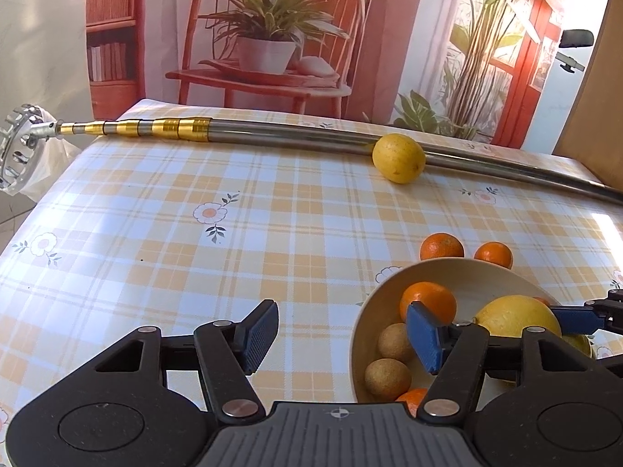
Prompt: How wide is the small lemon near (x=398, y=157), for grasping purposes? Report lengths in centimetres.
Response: ~5.9 cm

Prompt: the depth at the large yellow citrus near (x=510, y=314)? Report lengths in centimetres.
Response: ~18.1 cm

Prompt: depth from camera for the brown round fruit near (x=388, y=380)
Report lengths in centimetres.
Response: ~17.2 cm

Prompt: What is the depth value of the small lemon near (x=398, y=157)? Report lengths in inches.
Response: ~14.0 in

